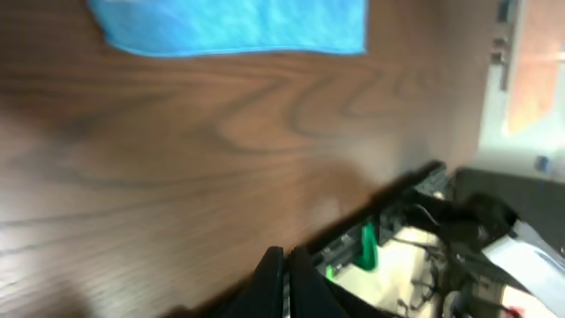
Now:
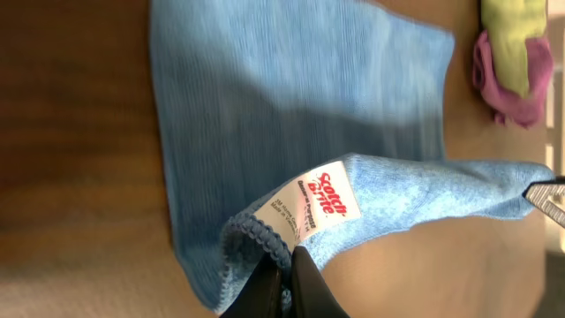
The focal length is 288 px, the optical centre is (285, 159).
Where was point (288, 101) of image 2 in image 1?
out of view
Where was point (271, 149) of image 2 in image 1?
out of view
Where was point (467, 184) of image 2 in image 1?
out of view
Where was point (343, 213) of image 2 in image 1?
out of view
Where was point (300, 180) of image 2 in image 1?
out of view
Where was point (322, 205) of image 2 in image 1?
out of view
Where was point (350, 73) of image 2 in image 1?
out of view
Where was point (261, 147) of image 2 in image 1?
out of view
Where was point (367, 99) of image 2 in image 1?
out of view
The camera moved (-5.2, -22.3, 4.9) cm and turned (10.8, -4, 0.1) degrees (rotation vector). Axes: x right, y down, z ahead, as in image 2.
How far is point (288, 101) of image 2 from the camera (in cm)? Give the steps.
Match in image 1: out of view, so can't triangulate
Depth ~ 18.4 cm
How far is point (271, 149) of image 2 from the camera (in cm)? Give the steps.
Match in image 1: out of view, so can't triangulate
Depth ~ 17.7 cm
